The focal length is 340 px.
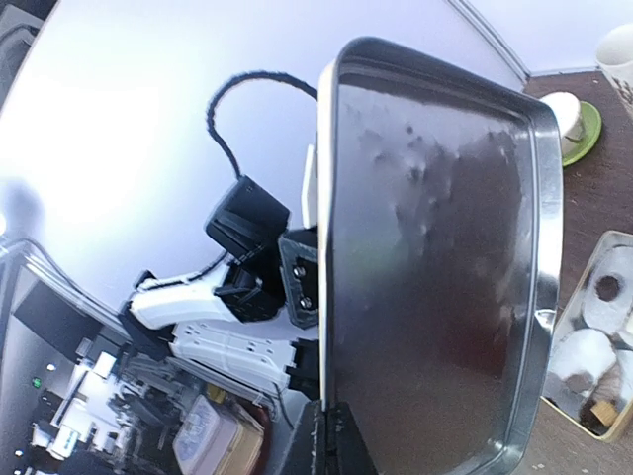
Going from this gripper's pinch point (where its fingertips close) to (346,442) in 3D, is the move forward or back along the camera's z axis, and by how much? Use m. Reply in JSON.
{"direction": "back", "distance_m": 0.025}

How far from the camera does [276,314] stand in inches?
14.04

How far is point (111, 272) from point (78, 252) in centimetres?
8.9

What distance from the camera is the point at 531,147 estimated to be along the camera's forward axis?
0.430ft

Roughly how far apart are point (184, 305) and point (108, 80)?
468 mm

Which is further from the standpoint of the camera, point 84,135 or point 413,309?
point 84,135

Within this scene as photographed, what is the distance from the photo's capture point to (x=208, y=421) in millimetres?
672

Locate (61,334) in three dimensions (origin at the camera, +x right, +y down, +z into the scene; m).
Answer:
(-0.646, 0.248, 0.636)

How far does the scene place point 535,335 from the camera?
0.442 feet

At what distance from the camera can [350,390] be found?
0.338ft

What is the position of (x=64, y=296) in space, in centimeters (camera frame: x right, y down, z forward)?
(-58.9, 14.0, 60.5)

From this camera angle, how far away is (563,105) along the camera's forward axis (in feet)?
1.301

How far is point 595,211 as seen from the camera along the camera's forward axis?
1.117ft

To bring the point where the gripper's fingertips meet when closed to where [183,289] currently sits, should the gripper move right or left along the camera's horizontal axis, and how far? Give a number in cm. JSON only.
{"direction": "left", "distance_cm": 17.9}

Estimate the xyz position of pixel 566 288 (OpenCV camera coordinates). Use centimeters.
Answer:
(30.1, 6.5, 33.4)

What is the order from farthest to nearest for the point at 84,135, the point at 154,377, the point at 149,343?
1. the point at 154,377
2. the point at 84,135
3. the point at 149,343

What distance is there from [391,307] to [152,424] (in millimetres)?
3629

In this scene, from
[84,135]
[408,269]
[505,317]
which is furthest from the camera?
[84,135]

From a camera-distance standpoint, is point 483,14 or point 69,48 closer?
point 69,48

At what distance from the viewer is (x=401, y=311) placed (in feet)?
0.351

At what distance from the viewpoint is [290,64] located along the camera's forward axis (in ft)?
1.877

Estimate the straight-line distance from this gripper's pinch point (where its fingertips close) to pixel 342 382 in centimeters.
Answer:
1.3

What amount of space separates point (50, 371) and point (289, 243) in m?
3.823

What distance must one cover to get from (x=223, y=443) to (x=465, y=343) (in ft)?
2.383

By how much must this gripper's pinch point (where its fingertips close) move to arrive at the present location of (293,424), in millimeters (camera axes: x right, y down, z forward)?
(-63, 356, 559)

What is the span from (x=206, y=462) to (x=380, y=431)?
0.723 metres

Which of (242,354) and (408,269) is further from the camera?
(242,354)
